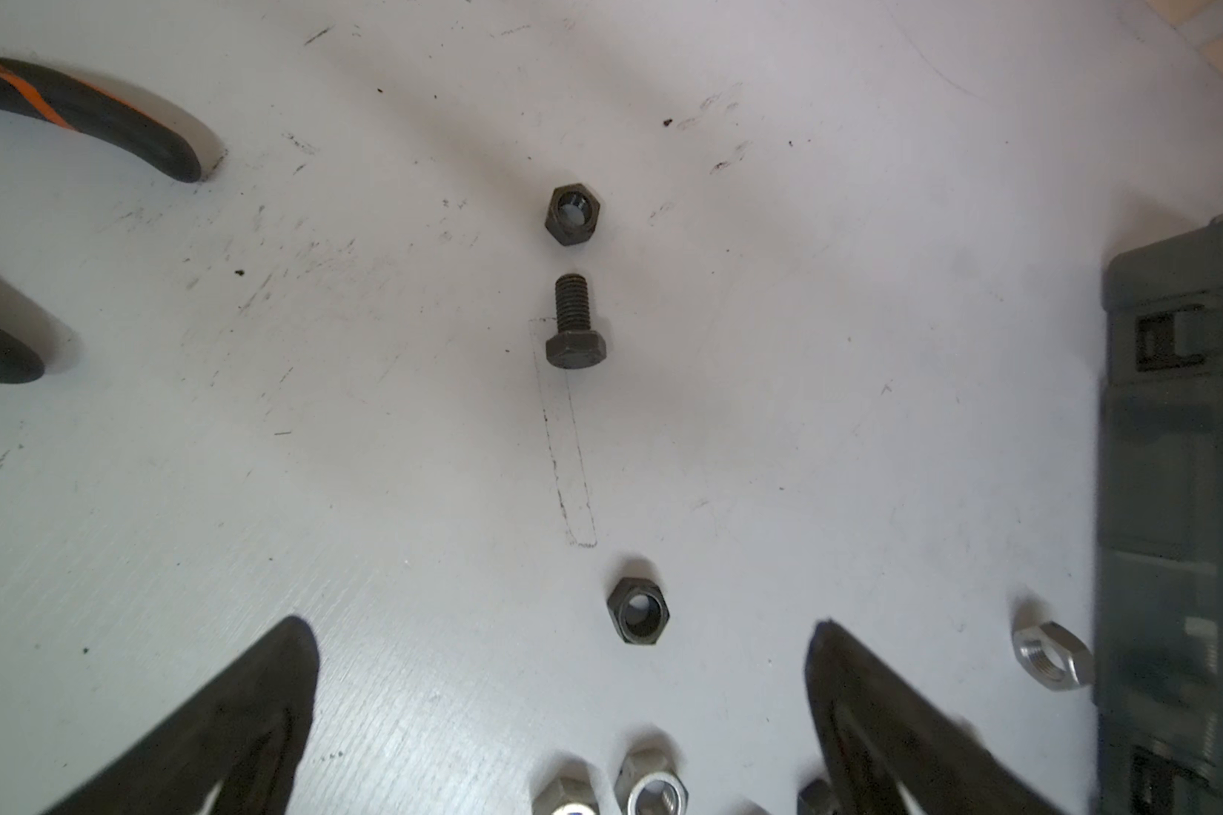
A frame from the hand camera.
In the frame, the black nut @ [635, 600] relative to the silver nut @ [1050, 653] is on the left.
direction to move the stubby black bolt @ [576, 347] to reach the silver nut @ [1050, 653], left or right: right
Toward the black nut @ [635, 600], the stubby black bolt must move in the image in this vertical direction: down.
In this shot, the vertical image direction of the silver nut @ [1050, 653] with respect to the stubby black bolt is down.
